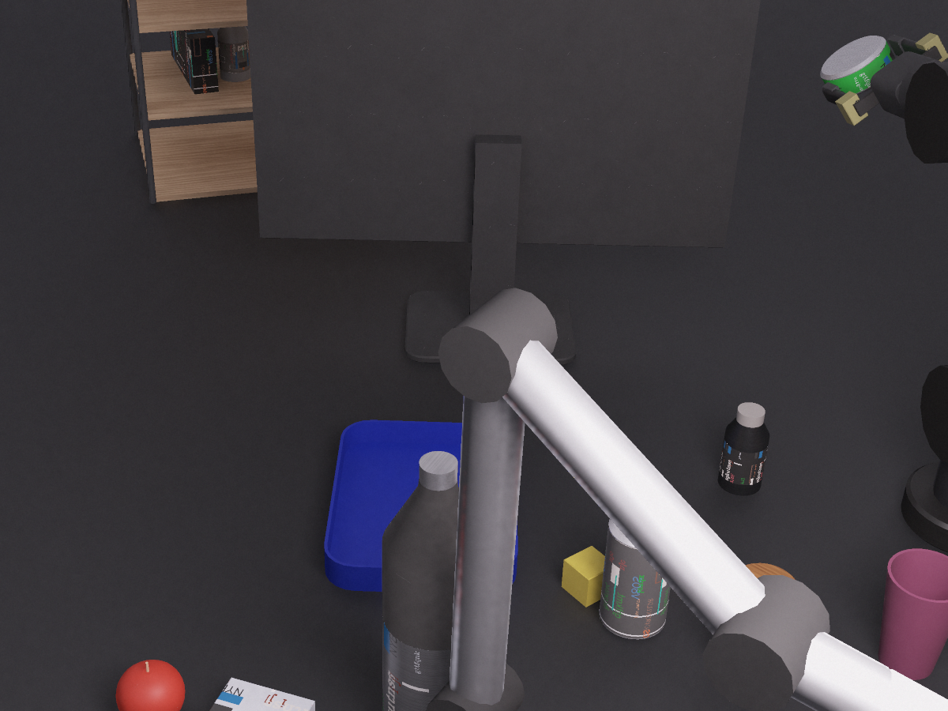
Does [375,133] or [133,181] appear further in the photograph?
[133,181]

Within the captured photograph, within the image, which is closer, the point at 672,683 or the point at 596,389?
the point at 672,683

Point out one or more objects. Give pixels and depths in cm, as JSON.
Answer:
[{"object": "bottle", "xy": [419, 588], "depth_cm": 109.0}, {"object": "cup", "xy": [913, 615], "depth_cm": 127.8}]

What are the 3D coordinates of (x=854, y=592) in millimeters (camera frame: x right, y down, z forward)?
(390, 243, 1430)

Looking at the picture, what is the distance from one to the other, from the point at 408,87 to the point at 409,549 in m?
0.738

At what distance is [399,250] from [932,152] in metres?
0.837

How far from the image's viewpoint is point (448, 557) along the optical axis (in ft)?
3.552

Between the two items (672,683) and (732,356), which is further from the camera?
(732,356)

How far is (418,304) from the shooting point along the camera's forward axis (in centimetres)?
187.4

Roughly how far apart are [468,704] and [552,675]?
26.2 cm

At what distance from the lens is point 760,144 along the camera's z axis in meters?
2.386

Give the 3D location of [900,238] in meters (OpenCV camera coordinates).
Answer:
(0.642, -0.176, 2.103)

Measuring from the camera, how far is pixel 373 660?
132.8 centimetres

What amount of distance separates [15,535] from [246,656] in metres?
0.315

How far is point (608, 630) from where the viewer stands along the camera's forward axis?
1.371 meters

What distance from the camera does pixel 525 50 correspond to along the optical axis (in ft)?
5.359

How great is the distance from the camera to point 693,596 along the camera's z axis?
82.7cm

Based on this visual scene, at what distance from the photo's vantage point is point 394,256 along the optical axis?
2.006m
